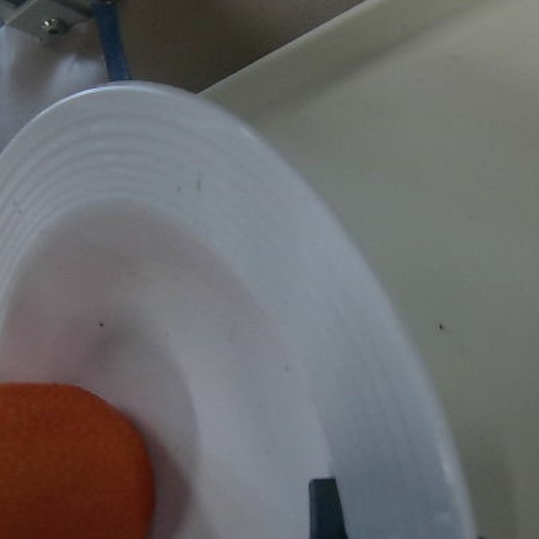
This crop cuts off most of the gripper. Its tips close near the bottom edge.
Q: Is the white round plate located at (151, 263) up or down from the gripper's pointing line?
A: up
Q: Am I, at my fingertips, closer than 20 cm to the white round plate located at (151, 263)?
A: yep
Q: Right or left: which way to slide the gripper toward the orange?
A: left
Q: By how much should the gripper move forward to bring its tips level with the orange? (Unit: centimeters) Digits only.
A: 3.2
